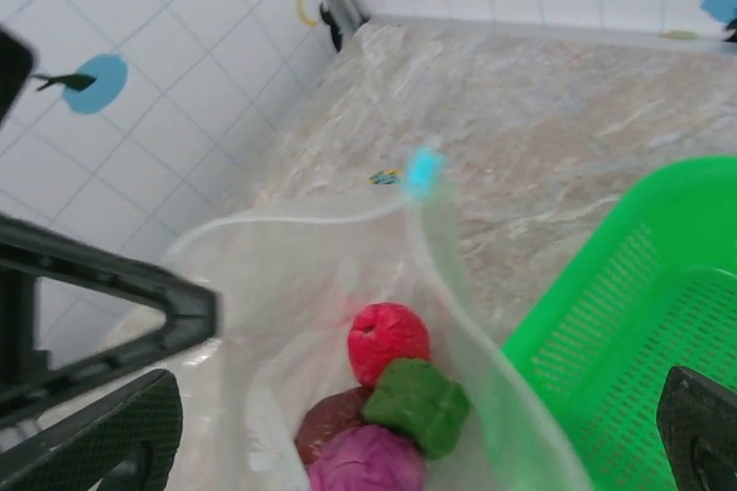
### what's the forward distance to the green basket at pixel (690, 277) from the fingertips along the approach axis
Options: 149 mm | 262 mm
262 mm

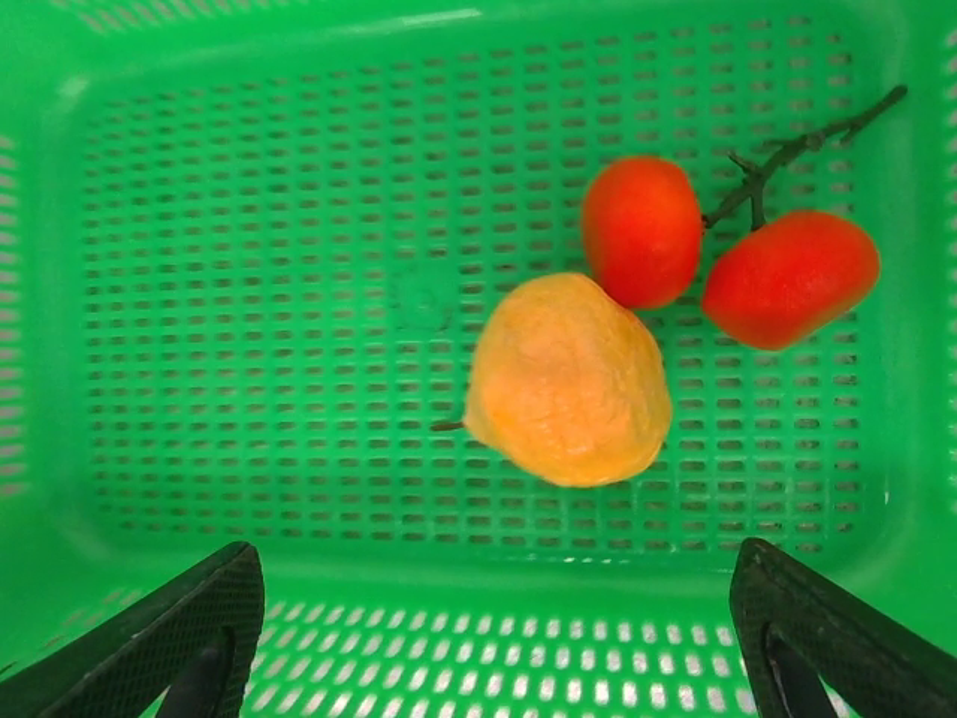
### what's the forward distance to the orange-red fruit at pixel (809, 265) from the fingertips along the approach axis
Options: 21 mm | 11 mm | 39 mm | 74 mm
74 mm

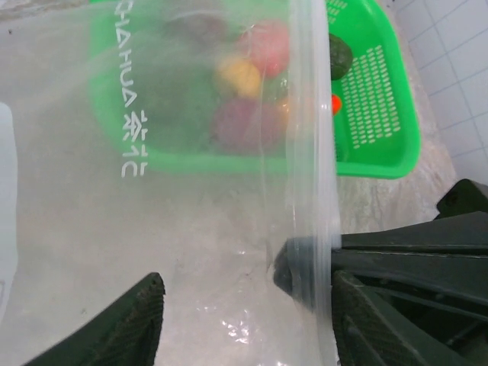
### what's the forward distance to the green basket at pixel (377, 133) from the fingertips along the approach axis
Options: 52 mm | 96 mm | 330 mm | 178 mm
330 mm

